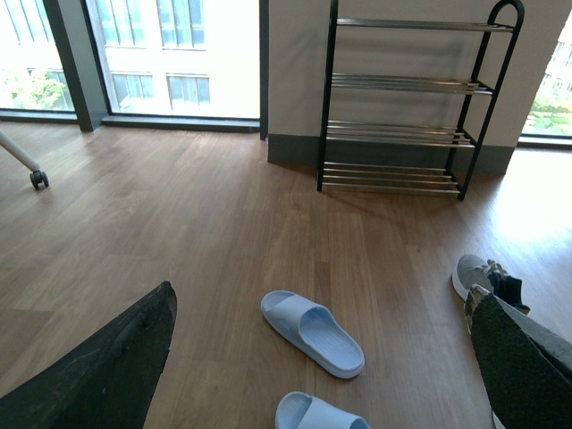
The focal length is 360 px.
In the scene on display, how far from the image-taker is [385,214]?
104.6 cm

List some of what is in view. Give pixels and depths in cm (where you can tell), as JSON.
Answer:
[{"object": "slides", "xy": [313, 333], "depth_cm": 65.6}, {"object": "white leg", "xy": [20, 155]}]

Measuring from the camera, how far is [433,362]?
65.0 centimetres

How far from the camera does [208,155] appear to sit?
145.2 cm

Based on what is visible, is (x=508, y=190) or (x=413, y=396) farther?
(x=508, y=190)

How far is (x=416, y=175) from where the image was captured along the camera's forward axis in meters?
1.258

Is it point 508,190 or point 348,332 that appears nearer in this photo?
point 348,332

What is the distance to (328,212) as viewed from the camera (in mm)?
1064

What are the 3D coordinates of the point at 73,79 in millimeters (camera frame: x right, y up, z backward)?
(-955, 630, -1591)

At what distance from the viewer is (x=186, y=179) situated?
1.272 m

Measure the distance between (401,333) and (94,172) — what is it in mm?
1215

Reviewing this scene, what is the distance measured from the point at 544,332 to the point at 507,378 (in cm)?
1.4

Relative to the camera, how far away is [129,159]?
1432 mm

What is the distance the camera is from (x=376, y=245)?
0.925m

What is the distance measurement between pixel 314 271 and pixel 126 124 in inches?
54.56

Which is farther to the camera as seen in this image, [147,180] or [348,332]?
[147,180]

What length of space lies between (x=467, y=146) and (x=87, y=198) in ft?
4.168

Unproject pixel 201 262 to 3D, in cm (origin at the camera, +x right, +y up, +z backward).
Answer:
(-20.6, -10.5, -87.0)
